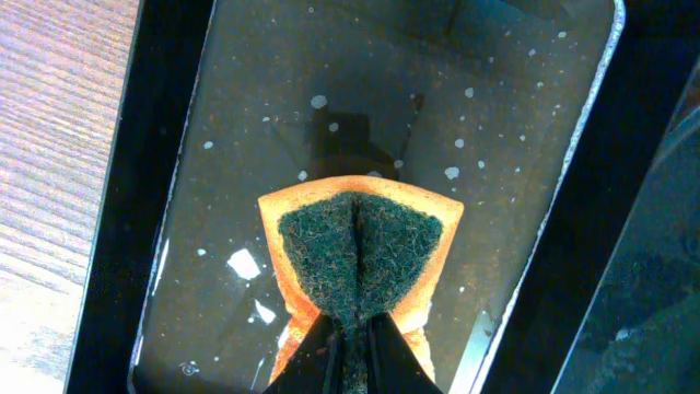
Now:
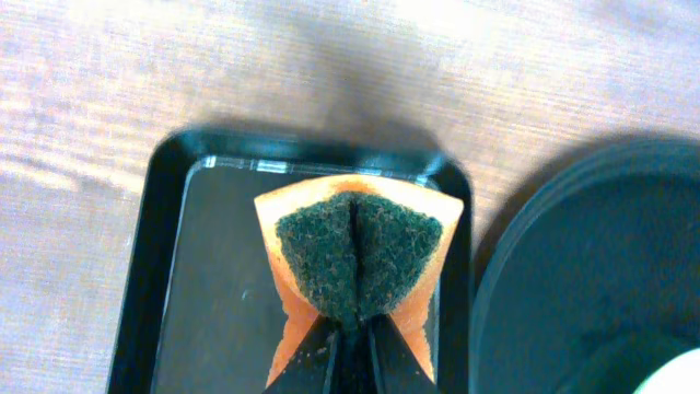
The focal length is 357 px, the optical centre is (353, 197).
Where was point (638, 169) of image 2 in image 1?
out of view
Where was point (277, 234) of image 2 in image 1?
moved
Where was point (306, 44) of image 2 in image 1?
out of view
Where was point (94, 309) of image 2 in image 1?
[100, 72]
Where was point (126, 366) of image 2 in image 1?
[137, 151]
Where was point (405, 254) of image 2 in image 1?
moved
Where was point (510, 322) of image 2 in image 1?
[645, 226]
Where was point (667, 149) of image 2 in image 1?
out of view
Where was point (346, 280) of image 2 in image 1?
moved
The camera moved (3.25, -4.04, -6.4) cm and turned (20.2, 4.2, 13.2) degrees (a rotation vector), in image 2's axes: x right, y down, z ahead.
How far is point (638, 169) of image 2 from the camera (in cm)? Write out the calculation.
Match in image 1: out of view, so can't triangulate
Depth ≈ 26.7 cm
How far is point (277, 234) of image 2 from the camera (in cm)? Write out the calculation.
Match in image 1: it moved, so can't triangulate
Depth ≈ 9.6 cm
